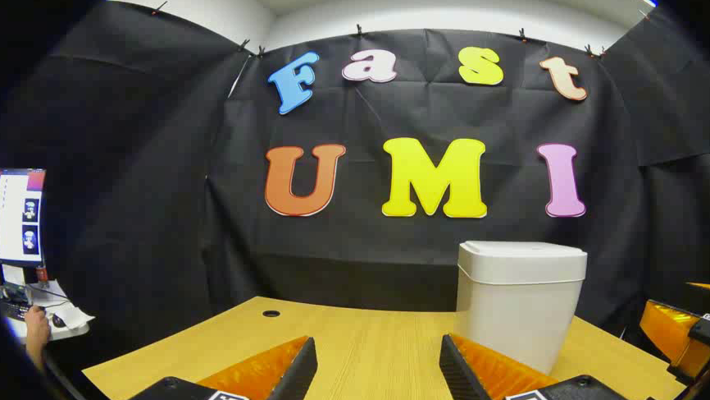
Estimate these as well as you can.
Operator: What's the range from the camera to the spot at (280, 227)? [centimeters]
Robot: 84.7 cm.
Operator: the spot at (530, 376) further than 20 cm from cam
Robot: No.
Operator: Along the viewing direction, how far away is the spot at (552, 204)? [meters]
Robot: 0.677 m.
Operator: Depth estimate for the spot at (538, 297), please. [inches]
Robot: 10.1 in.
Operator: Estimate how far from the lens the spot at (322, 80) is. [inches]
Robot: 36.8 in.
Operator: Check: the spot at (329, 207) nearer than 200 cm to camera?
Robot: Yes.
